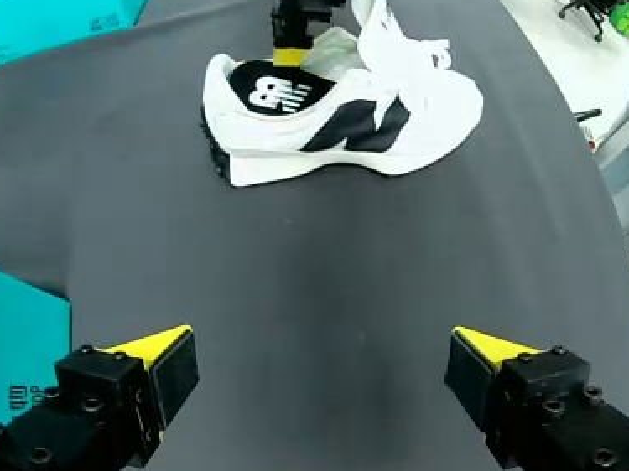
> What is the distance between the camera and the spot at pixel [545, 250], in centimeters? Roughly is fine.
Approximately 33 centimeters.
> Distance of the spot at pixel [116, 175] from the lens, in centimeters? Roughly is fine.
That's 33 centimeters.
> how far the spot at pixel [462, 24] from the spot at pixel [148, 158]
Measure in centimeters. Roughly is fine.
The distance is about 50 centimeters.
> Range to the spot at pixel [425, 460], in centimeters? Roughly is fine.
That's 25 centimeters.
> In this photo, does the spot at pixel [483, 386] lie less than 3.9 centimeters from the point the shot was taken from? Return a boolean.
false
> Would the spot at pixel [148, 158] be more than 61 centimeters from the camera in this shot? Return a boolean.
false
